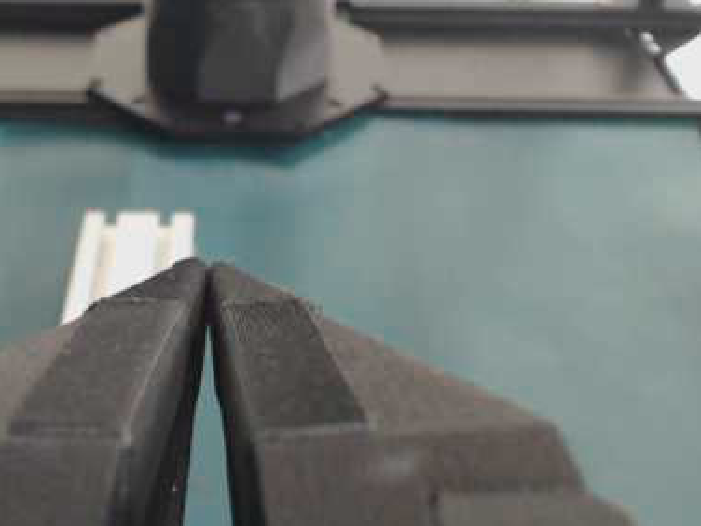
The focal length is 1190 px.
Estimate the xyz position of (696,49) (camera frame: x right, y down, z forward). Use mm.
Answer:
(308, -191, 1086)

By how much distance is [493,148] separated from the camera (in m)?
0.82

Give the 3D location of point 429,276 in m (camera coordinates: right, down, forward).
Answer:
(0.045, 0.008, 0.687)

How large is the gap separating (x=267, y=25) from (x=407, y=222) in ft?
0.56

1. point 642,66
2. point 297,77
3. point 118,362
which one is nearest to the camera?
point 118,362

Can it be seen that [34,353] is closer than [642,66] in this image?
Yes

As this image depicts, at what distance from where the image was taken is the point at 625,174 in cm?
80.3

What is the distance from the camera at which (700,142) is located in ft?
2.78

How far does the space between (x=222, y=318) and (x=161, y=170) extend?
0.65m

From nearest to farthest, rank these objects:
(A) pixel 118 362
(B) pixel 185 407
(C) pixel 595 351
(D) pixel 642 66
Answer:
(A) pixel 118 362 < (B) pixel 185 407 < (C) pixel 595 351 < (D) pixel 642 66

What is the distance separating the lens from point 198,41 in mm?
795

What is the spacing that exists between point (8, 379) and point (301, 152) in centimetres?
69.8

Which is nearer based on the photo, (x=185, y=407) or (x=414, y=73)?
(x=185, y=407)

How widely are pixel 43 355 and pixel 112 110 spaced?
2.393 ft

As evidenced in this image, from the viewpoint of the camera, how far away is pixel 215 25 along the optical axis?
0.79m

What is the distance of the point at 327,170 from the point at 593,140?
19.4 centimetres

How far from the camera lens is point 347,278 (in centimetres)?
67.9

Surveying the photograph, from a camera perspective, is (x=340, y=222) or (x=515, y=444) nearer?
(x=515, y=444)

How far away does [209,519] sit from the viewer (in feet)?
1.69

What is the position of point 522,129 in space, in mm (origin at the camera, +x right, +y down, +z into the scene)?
(121, -94, 848)

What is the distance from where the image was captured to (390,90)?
0.87 metres

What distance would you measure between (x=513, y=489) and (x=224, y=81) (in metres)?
0.74

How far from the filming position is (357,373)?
113 millimetres
